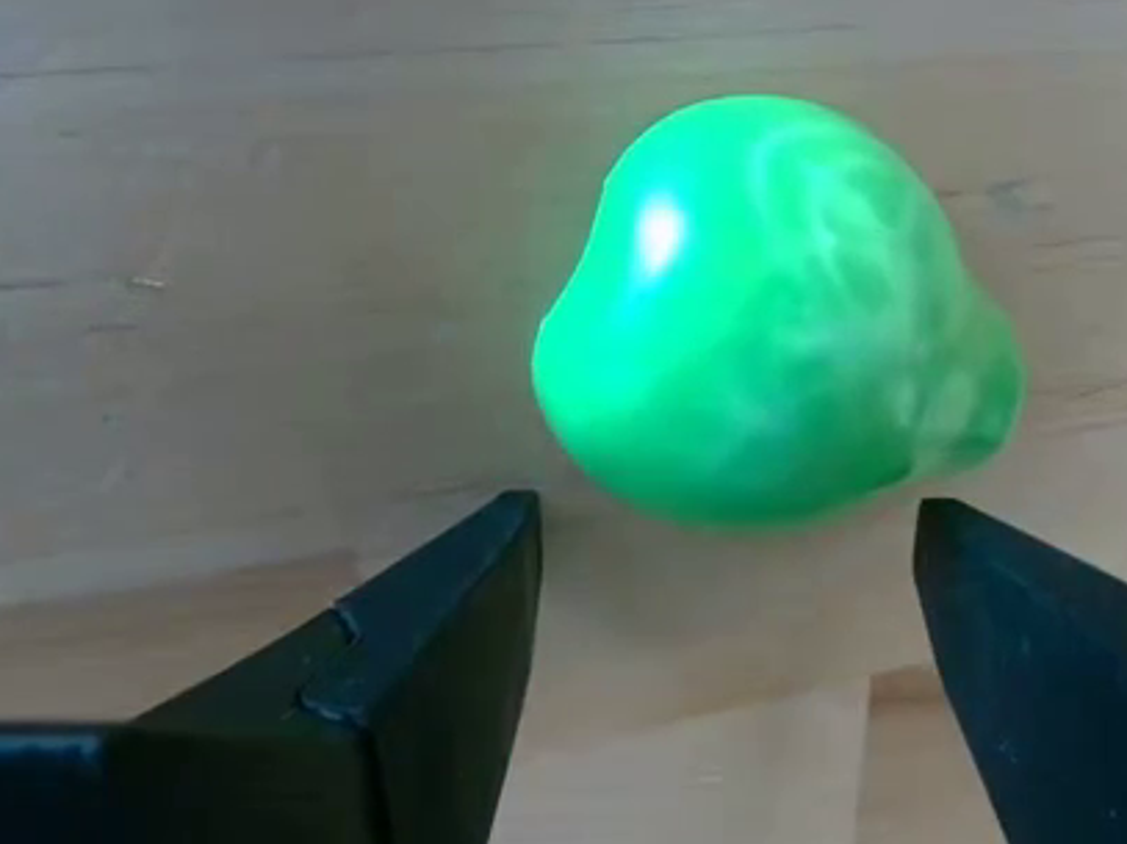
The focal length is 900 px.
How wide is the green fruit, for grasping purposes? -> 4.5 cm
